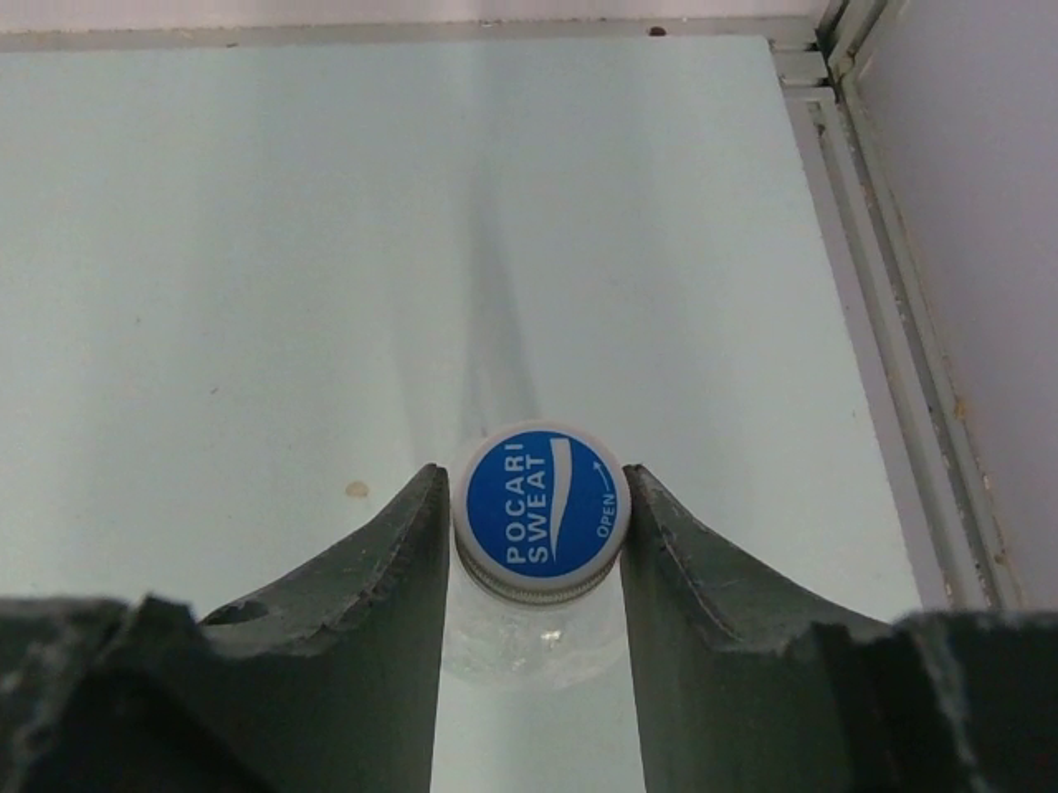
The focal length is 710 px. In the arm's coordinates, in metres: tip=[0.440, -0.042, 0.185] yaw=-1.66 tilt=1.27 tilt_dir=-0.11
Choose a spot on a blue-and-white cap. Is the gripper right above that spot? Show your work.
Blue-and-white cap: pixel (539, 486)
Spot straight below the gripper: (534, 483)
Offset right in the image ≈ 0.000 m
Offset up in the image ≈ -0.008 m
Image right, in the arm's axes = (cos(yaw), sin(yaw)) = (cos(-1.66), sin(-1.66)) = (-0.089, -0.996)
Image up, in the arm's axes = (-sin(yaw), cos(yaw)) = (0.996, -0.089)
Move = offset right * image right + offset up * image up = 0.000 * (-0.089, -0.996) + (-0.008) * (0.996, -0.089) = (-0.008, 0.001) m
New position = tip + move = (0.440, -0.042) + (-0.008, 0.001) = (0.432, -0.041) m
Distance to move = sqrt((-0.008)^2 + 0.001^2) = 0.008 m
Lined up (within 0.02 m)? 0.008 < 0.02, so yes
